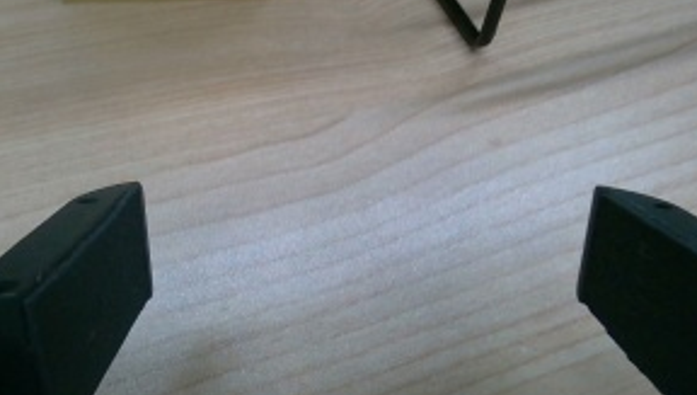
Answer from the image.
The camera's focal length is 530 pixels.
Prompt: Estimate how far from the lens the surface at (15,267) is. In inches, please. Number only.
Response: 2.5

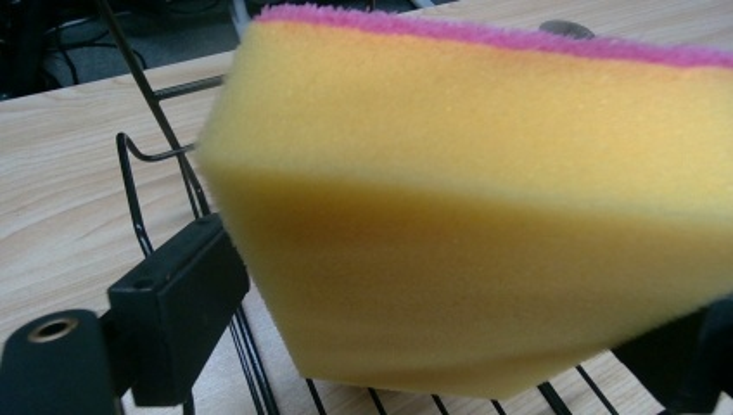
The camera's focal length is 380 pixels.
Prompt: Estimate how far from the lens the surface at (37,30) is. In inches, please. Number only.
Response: 46.0

